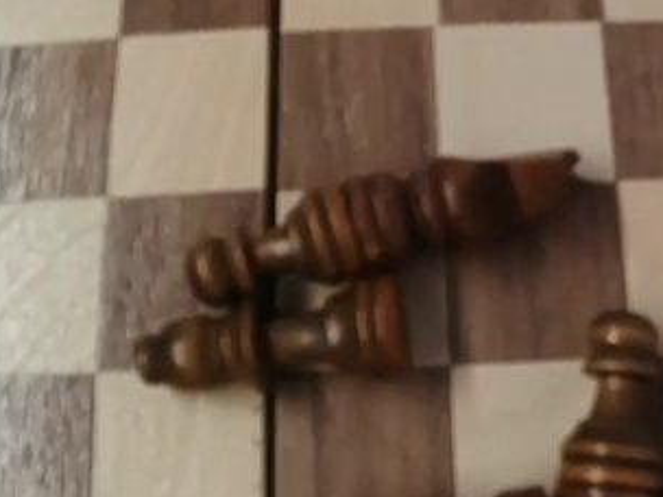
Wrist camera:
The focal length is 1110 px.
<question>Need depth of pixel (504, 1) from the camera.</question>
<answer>Roughly 7.7 inches.</answer>
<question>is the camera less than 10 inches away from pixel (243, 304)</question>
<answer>Yes.</answer>
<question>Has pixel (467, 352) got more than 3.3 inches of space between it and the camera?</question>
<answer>Yes.</answer>
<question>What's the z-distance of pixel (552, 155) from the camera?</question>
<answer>Roughly 6.8 inches.</answer>
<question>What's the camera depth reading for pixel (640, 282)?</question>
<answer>Roughly 7.0 inches.</answer>
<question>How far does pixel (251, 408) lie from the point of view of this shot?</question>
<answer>Roughly 7.1 inches.</answer>
